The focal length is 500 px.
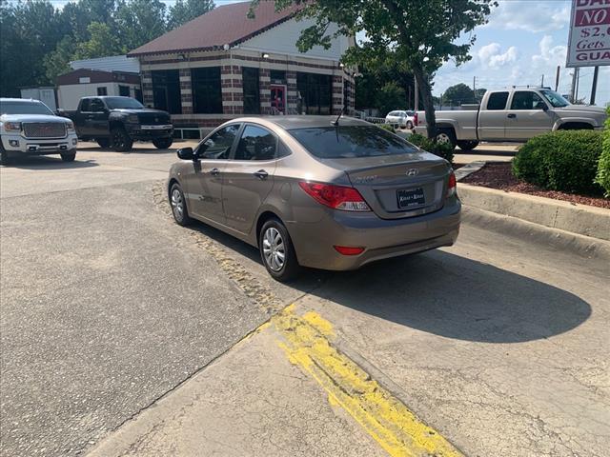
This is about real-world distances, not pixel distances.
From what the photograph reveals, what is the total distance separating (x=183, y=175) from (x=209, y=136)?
87cm

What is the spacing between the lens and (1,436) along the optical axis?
3.02 metres

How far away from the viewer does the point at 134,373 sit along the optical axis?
3.63 m

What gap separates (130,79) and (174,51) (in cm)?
439

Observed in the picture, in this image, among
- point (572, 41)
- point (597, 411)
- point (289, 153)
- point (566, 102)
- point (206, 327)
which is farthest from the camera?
point (566, 102)

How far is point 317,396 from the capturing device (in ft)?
10.8

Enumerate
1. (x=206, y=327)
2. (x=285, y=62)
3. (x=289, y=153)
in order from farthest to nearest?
(x=285, y=62), (x=289, y=153), (x=206, y=327)

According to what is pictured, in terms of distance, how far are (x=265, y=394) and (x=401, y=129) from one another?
106 feet

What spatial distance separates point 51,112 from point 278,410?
17.2 metres

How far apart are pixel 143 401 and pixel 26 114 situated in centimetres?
1612

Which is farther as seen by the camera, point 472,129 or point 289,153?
point 472,129

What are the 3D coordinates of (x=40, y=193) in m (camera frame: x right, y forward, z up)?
(-5.42, 10.34, 0.71)

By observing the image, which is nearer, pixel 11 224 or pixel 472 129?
pixel 11 224

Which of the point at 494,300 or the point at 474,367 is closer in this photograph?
the point at 474,367

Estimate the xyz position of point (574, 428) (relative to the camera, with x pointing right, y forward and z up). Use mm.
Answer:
(1539, 2885, -1147)

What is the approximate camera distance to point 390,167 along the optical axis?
187 inches

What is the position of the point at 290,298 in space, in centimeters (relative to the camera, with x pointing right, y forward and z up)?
(-14, 492, -68)

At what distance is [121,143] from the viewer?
2002 centimetres

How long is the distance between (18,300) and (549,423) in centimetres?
476

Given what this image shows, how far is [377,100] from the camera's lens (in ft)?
182

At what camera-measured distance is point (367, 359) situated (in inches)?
146

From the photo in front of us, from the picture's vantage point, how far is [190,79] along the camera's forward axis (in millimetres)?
25750

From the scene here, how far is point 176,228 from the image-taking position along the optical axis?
763cm
